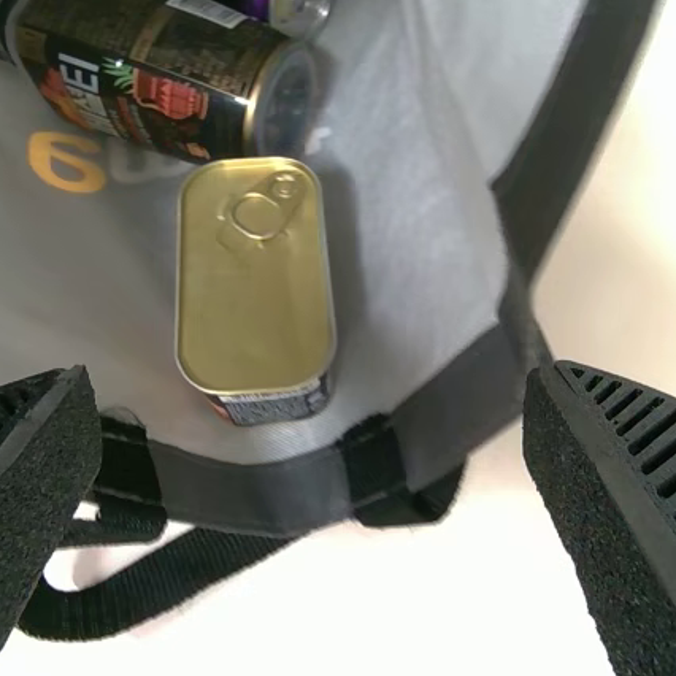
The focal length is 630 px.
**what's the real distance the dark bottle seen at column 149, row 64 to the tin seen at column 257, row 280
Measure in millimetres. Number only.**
106

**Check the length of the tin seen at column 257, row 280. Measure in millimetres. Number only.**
107

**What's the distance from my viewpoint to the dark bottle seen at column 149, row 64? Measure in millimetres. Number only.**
256

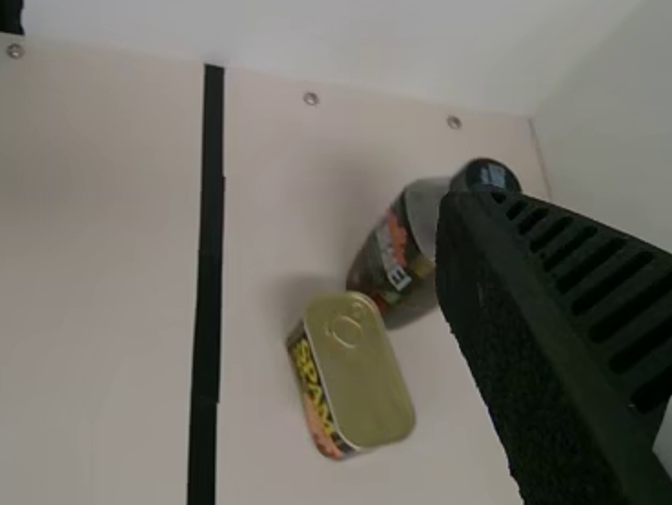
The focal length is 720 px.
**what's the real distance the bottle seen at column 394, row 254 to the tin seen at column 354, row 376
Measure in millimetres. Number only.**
82

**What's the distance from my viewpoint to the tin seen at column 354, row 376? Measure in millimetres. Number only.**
458

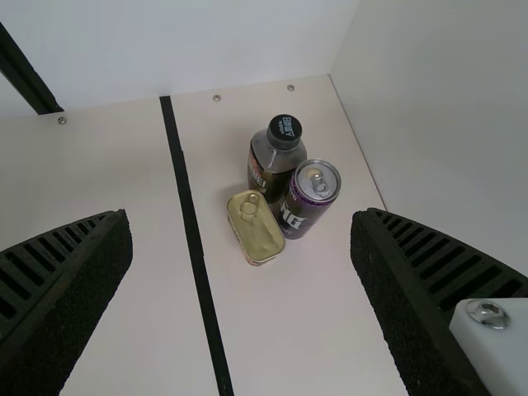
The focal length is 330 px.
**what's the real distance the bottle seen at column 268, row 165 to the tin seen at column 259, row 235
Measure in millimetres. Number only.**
102

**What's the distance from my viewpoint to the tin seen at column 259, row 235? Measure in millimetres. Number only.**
445

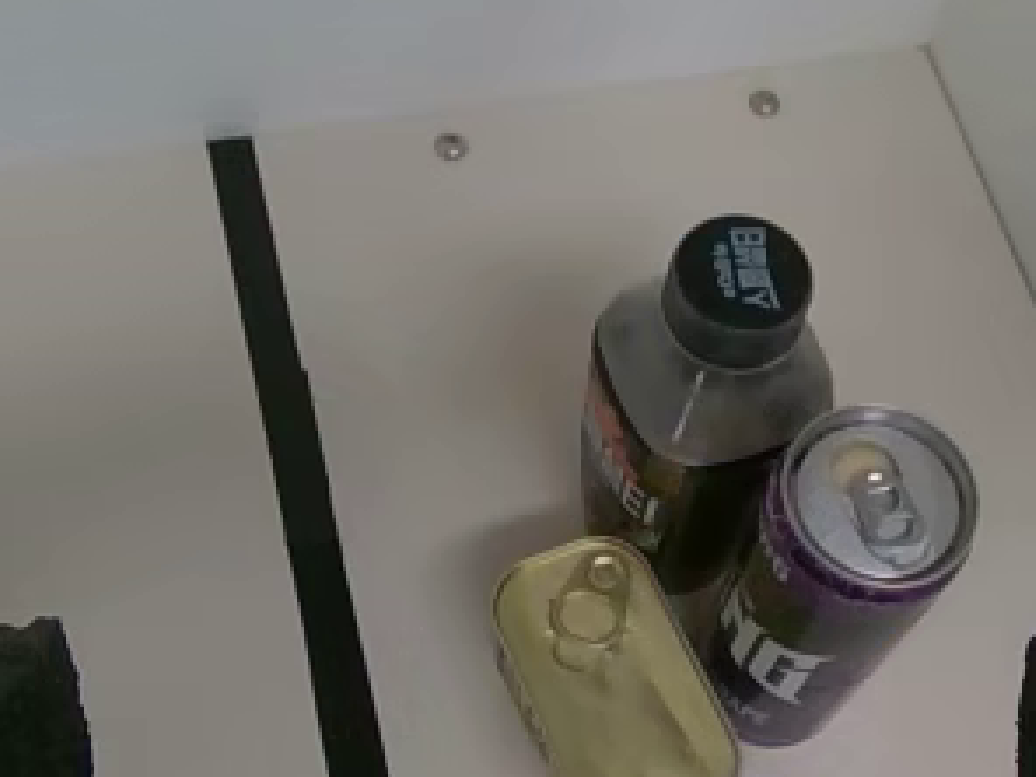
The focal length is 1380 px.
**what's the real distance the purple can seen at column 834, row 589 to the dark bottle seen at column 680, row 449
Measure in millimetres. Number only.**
69

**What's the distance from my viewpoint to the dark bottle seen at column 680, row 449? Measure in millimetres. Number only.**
405

